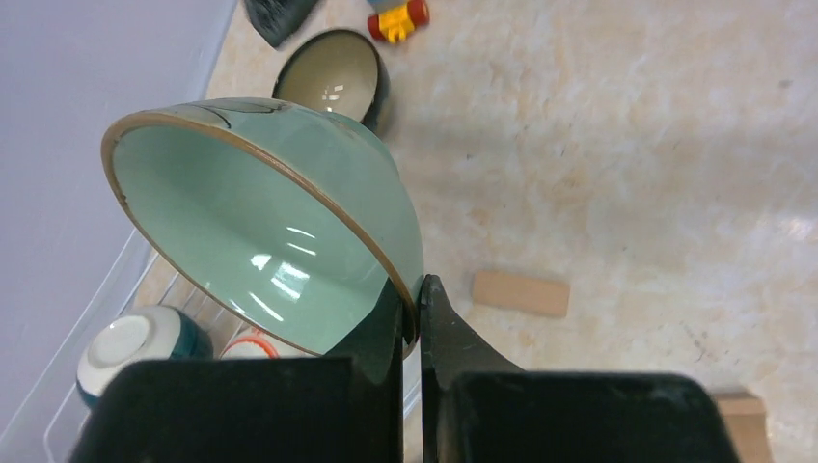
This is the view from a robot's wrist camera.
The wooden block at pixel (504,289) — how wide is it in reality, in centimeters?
2.6 cm
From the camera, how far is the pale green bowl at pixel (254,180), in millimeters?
166 mm
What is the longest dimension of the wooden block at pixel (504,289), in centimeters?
7.4 cm
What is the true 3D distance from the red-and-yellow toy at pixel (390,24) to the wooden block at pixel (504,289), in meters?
0.287 m
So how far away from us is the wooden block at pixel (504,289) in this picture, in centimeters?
33.8 cm
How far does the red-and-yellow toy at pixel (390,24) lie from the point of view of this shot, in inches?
16.6 in
